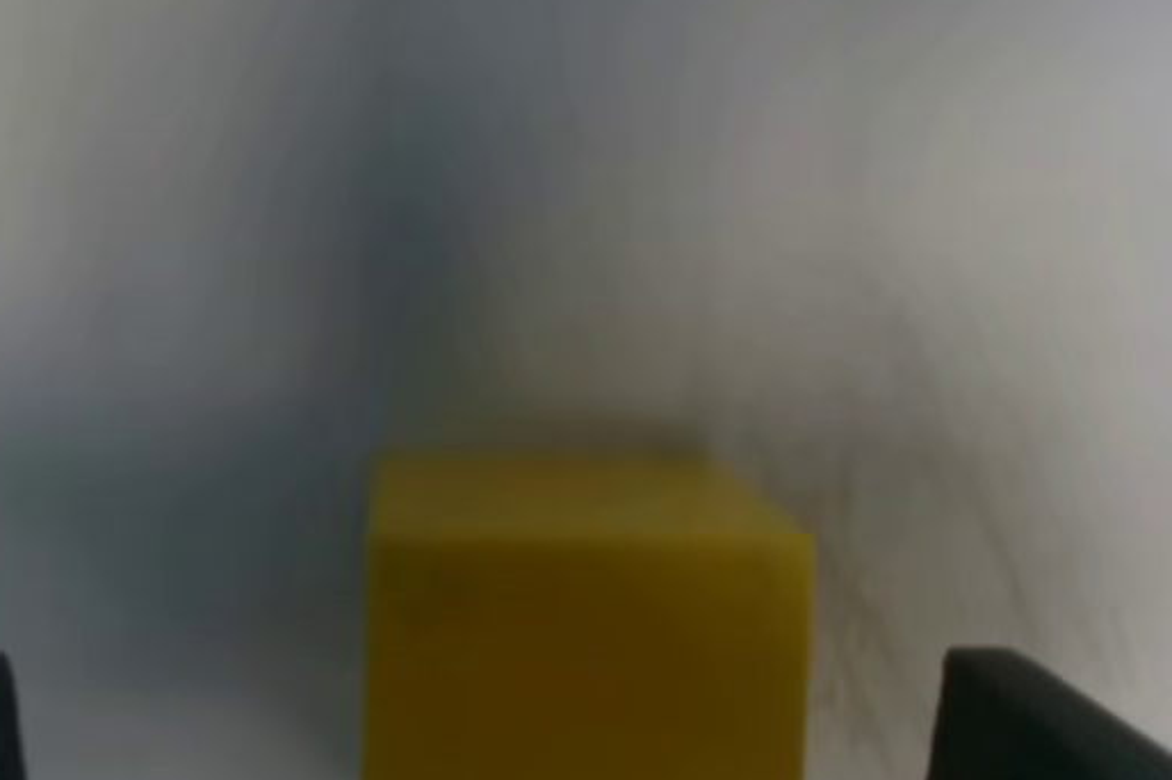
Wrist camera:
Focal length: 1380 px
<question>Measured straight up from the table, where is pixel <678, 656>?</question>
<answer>About 4.2 cm</answer>
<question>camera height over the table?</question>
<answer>About 16.0 cm</answer>
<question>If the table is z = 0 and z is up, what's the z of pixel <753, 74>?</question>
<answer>About 0.0 cm</answer>
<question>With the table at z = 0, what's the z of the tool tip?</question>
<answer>About 4.0 cm</answer>
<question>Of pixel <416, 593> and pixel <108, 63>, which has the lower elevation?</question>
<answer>Pixel <108, 63></answer>
